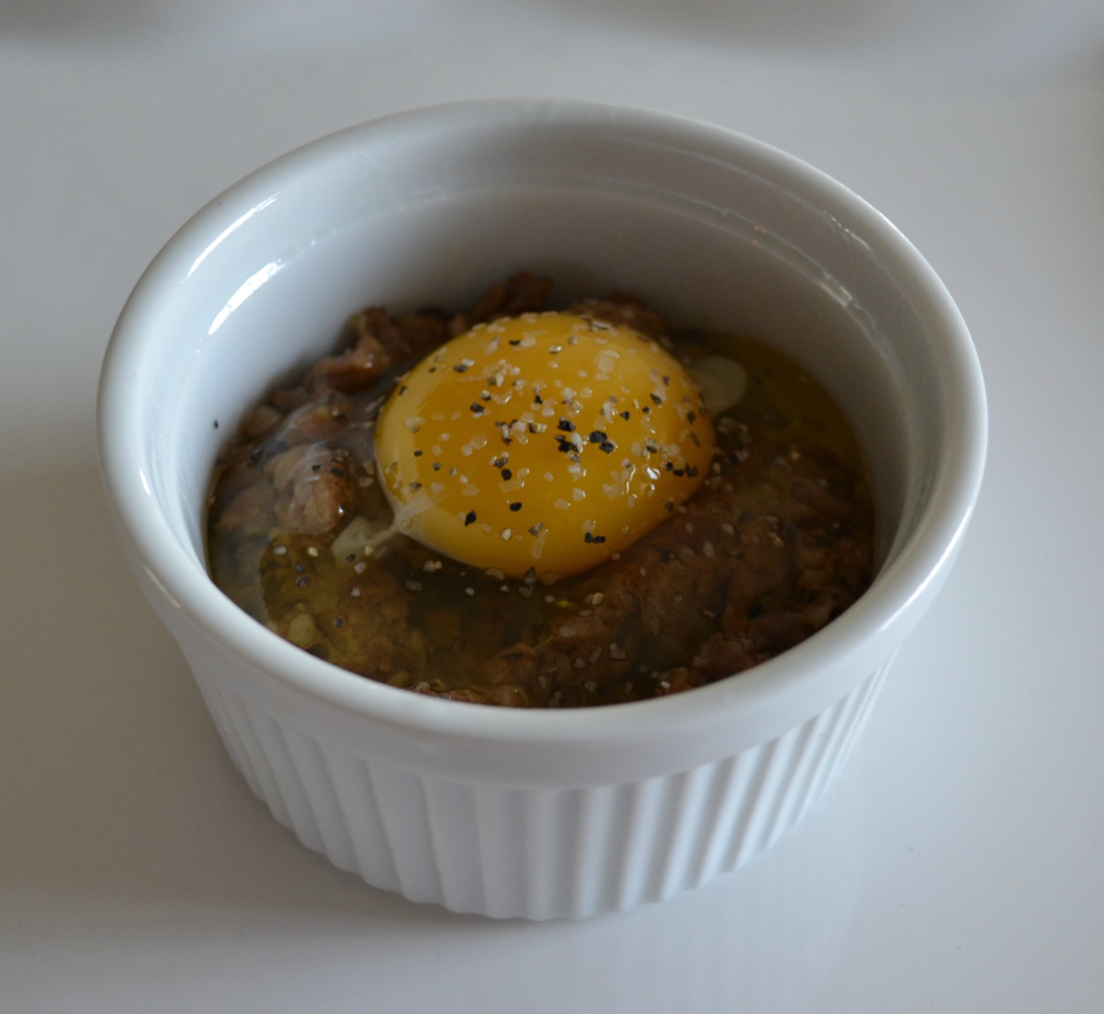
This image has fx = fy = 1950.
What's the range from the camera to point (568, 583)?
Roughly 21.3 cm.
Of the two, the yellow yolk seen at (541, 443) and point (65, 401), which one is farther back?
Point (65, 401).
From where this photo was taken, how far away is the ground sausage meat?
Roughly 20.5 cm.
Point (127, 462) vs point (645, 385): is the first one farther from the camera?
No.
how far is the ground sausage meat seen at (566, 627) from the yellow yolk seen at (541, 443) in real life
Roughly 2.1 cm.
